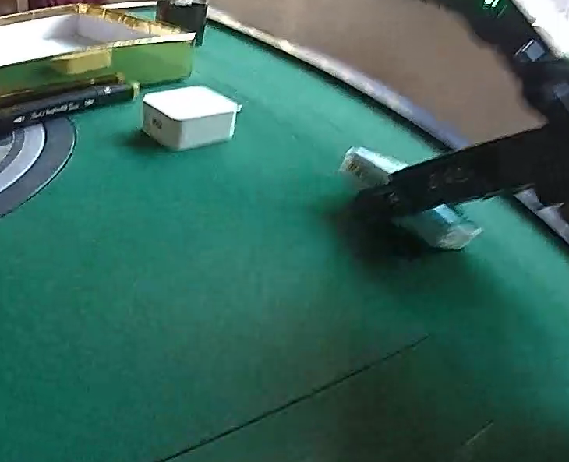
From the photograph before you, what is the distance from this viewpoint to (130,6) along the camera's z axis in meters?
0.675

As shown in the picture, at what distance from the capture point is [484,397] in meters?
0.188

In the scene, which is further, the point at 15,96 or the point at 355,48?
the point at 355,48

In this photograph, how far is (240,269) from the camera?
216 millimetres

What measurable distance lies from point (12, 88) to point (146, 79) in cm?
11.4

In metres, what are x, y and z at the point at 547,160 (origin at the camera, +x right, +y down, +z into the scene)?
(0.102, -0.033, 0.166)

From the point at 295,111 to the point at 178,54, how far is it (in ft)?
0.356

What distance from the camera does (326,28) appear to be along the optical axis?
138.7 cm

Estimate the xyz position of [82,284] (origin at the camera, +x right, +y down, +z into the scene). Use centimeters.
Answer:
(-8.4, 2.0, 18.7)

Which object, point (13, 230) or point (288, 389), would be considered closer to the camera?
point (288, 389)

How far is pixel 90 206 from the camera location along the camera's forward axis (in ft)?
0.762

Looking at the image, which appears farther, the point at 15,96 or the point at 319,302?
the point at 15,96

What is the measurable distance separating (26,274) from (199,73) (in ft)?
1.003

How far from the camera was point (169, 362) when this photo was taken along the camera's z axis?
0.540 feet

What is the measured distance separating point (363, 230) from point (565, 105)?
0.443 ft

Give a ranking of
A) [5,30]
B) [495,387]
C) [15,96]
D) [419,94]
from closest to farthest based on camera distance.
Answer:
[495,387]
[15,96]
[5,30]
[419,94]

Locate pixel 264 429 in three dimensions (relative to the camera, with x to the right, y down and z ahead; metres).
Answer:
(-0.006, 0.066, 0.151)

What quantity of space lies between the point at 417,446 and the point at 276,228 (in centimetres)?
13.0

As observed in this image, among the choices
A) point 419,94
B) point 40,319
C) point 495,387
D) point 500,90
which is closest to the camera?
point 40,319

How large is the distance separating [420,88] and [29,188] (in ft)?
3.741

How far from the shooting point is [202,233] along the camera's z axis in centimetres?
23.1

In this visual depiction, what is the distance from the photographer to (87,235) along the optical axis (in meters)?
0.214

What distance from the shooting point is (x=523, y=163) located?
172 millimetres
